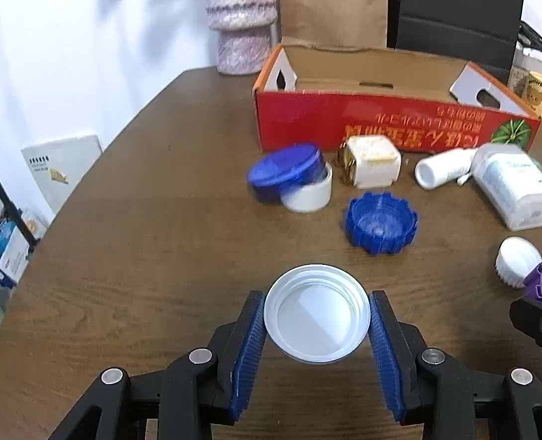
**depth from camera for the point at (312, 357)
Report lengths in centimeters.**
10.1 cm

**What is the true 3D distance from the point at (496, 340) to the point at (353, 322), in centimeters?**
12.9 cm

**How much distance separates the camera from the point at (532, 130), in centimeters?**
24.2 cm

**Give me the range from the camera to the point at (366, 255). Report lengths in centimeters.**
21.2 cm

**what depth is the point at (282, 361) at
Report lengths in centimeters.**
16.3 cm

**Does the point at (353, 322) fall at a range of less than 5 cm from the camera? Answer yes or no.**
No

